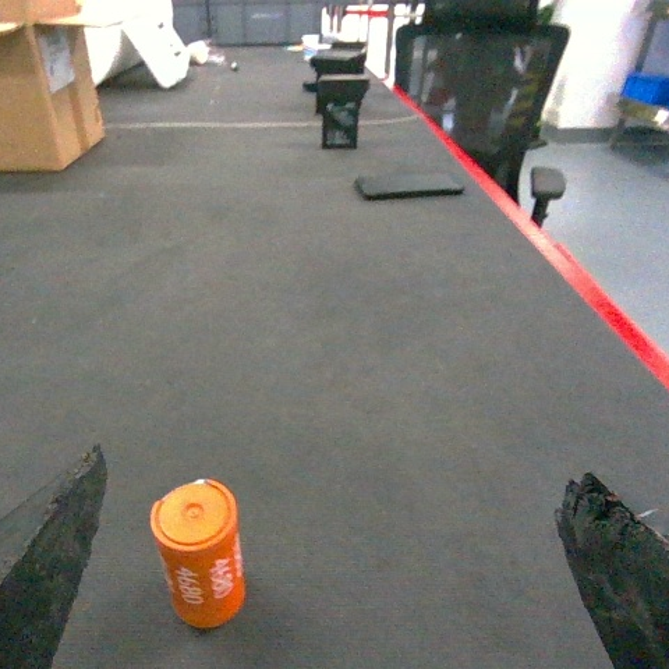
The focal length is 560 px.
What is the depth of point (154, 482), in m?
0.416
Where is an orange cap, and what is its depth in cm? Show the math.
Pixel: (200, 554)
Endpoints: (164, 565), (239, 544)
Apparent size = sqrt((239 - 164)**2 + (565 - 544)**2) = 78 px
Real size ~ 4.0 cm
Distance = focal length * real size / apparent size = 560 * 4.0 / 78 = 28.7 cm
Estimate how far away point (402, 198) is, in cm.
92.1
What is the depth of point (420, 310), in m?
0.623
